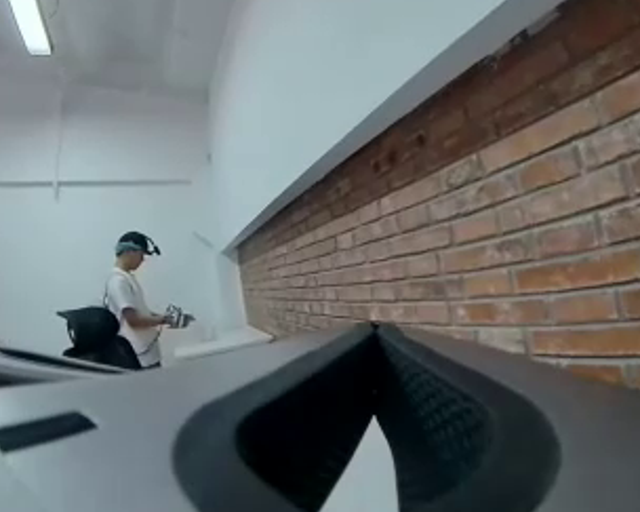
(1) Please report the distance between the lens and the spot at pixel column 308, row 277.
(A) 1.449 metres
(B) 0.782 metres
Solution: (A)
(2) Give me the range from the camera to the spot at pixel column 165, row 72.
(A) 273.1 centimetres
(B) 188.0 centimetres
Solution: (A)
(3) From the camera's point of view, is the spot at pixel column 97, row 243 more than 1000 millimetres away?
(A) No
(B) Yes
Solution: (B)
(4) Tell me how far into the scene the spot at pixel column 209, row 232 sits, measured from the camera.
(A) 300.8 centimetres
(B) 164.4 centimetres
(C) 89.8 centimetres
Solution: (A)
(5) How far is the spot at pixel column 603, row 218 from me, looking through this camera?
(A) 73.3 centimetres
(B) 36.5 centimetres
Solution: (B)
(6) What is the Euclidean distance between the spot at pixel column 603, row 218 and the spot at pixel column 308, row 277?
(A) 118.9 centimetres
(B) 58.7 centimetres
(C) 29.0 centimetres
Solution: (A)
